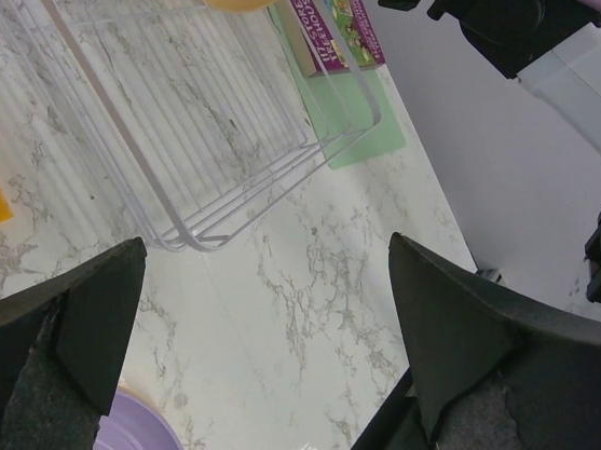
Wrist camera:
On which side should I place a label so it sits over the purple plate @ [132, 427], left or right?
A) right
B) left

B) left

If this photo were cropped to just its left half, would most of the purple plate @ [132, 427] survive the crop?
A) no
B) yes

B) yes

